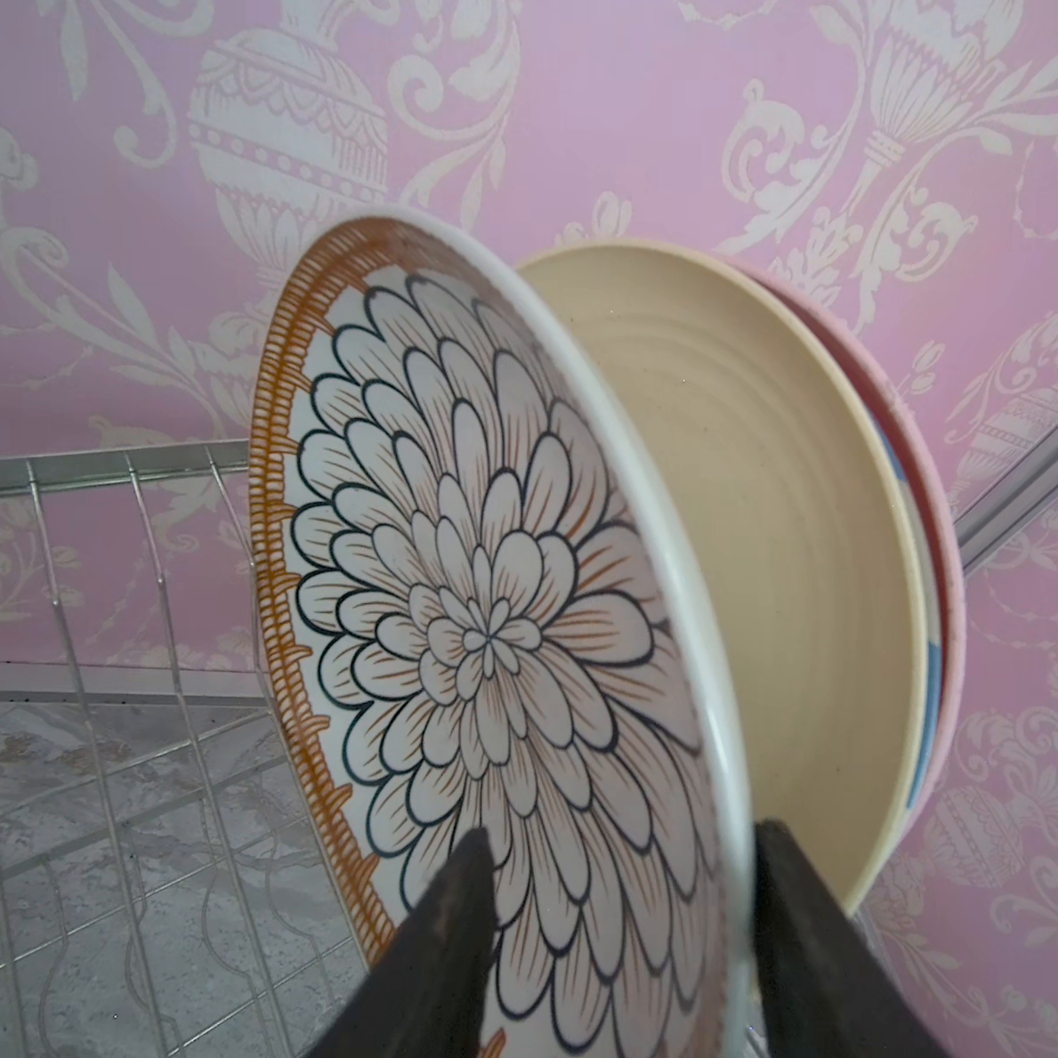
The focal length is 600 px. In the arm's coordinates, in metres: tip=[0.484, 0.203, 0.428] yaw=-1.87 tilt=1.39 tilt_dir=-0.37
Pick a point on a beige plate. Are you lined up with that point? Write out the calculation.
Beige plate: pixel (737, 397)
Spot straight below the gripper: (613, 857)
Error right in the image ≈ 0.016 m
Error up in the image ≈ 0.088 m
Image right, in the arm's axes = (cos(yaw), sin(yaw)) = (cos(-1.87), sin(-1.87)) = (-0.295, -0.956)
Image up, in the arm's axes = (-sin(yaw), cos(yaw)) = (0.956, -0.295)
Move = error right * image right + error up * image up = 0.016 * (-0.295, -0.956) + 0.088 * (0.956, -0.295) = (0.079, -0.041) m
Target = tip + move = (0.484, 0.203) + (0.079, -0.041) = (0.563, 0.162) m
Length of the move = sqrt(0.079^2 + (-0.041)^2) = 0.089 m
Lined up (within 0.02 m)? 0.089 >= 0.02, so no
